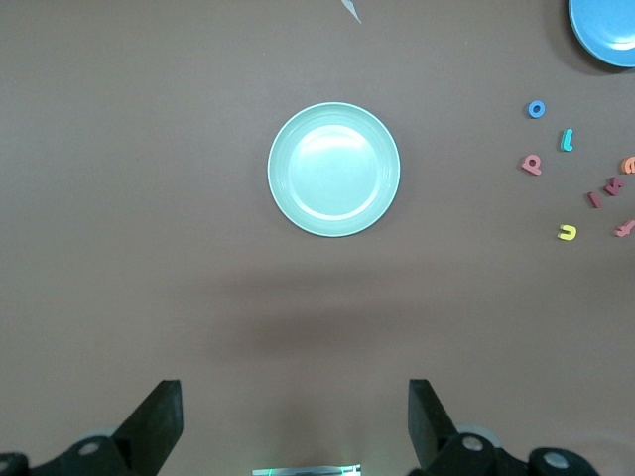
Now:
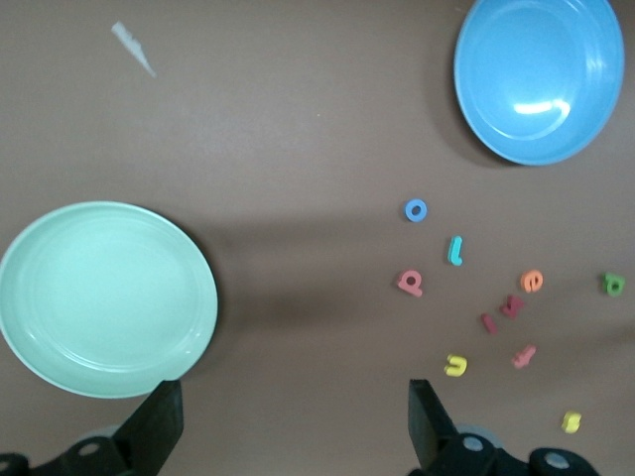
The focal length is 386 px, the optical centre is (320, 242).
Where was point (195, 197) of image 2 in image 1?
[384, 103]
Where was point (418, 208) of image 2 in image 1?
[538, 107]
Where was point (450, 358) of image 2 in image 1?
[563, 226]
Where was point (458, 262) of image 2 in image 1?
[569, 149]
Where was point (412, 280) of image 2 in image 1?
[533, 162]
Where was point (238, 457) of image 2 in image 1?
[404, 294]
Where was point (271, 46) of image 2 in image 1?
out of view
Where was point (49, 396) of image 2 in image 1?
[286, 239]
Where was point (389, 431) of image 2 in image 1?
[515, 283]
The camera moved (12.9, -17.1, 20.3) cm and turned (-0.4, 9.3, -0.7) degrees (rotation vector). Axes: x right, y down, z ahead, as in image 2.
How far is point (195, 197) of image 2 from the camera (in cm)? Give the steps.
In image 1: (384, 103)
Lens distortion: small
Without the rotation = (384, 103) rotated by (0.4, -9.3, 0.7) degrees = (323, 102)
Disparity in x = 323 - 195 = 128 px
Pixels from centre = 323 - 320 = 3 px
Depth = (focal length * move right - pixels from centre * move ahead) / disparity = (386 * 12.9 - 3 * 20.3) / 128 = (4979.4 - 60.9) / 128 = 4918.5 / 128 = 38.4 cm
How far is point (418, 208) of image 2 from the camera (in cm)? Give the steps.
In image 1: (538, 107)
Lens distortion: small
Without the rotation = (538, 107) rotated by (0.4, -9.3, 0.7) degrees = (464, 116)
Disparity in y = 116 - 208 = -92 px
Pixels from centre = 116 - 242 = -126 px
Depth = (focal length * move down - pixels from centre * move ahead) / disparity = (386 * (-17.1) - (-126) * 20.3) / (-92) = (-6600.6 - (-2557.8)) / (-92) = -4042.8 / (-92) = 43.9 cm
